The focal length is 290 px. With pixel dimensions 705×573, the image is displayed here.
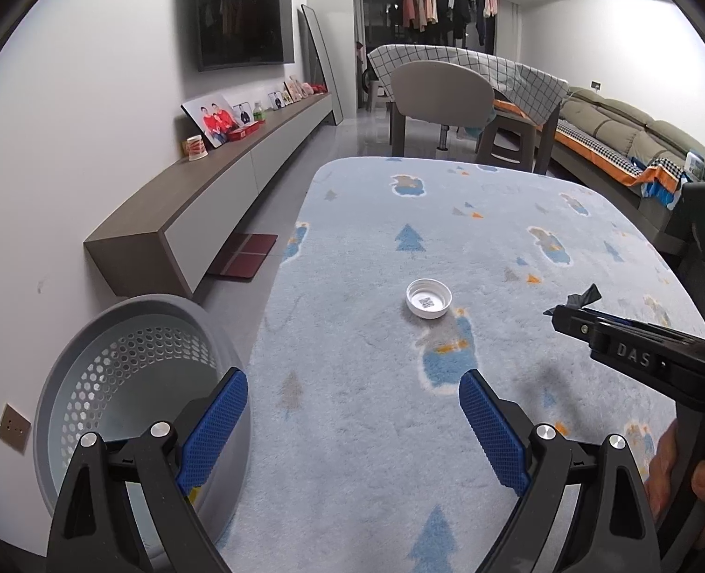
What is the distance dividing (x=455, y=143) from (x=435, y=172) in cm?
222.2

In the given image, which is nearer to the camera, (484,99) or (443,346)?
(443,346)

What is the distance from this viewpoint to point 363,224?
350 millimetres

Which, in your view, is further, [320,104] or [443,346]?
[320,104]

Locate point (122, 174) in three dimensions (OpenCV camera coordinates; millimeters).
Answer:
(-700, -346, 610)

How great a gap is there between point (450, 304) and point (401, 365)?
8.0 centimetres

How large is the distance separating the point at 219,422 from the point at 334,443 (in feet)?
0.346

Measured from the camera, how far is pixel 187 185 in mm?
650

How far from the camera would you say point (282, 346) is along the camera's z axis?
0.222 meters

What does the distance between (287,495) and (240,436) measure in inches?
1.87

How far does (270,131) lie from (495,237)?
107.1 cm

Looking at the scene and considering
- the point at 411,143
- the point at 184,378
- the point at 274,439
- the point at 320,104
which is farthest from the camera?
the point at 411,143

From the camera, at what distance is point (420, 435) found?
0.548 ft

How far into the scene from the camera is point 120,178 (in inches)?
24.01

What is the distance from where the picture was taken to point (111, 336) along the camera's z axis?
0.766ft

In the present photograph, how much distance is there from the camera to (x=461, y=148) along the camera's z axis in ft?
7.088

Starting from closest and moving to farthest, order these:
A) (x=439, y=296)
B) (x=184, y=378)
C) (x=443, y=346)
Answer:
1. (x=443, y=346)
2. (x=439, y=296)
3. (x=184, y=378)

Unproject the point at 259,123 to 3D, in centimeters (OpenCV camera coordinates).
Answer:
(-45.6, -79.8, 118.8)

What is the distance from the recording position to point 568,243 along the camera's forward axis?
1.070ft

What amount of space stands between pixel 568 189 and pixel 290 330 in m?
0.646

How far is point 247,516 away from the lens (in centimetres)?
12.5

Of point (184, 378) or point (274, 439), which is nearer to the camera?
point (274, 439)

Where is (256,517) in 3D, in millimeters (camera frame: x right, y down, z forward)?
(-59, 140, 125)
